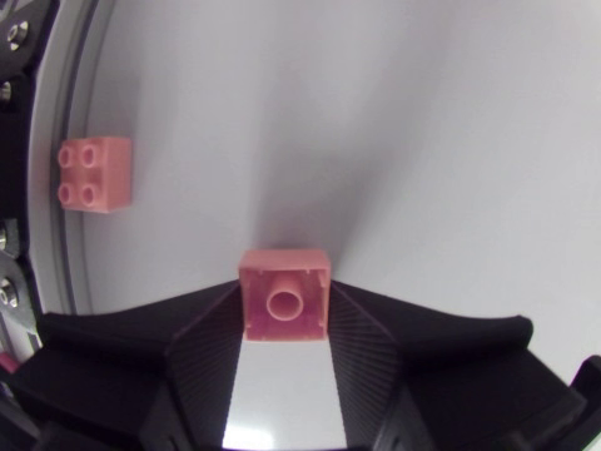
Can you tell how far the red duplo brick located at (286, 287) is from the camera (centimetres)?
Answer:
The red duplo brick located at (286, 287) sits about 9.8cm away.
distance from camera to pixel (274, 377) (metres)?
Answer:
Roughly 0.133m from the viewpoint.
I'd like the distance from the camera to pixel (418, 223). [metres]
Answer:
About 0.116m from the camera.
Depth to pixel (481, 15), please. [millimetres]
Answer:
Around 94mm.
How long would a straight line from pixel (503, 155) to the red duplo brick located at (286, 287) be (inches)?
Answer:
That's roughly 4.6in.
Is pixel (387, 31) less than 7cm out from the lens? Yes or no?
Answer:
no
